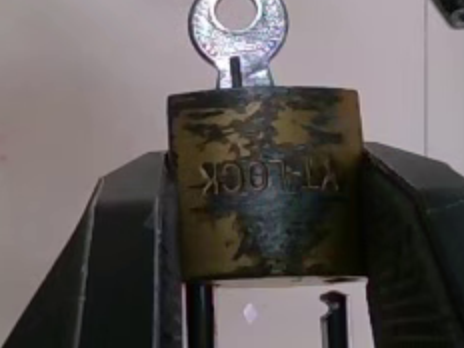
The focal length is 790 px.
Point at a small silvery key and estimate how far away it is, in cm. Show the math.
Pixel: (239, 33)
Edges: (191, 33), (287, 33)
Span in pixels = 287 - 191 = 96 px
True span ≈ 1.3 cm
Distance from the camera = focal length × true span / span in pixels = 790 × 1.3 / 96 = 10.7 cm
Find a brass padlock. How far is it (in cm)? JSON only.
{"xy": [267, 207], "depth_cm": 9.3}
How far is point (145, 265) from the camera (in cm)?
7.3
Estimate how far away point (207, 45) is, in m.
0.11
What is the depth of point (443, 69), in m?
0.32
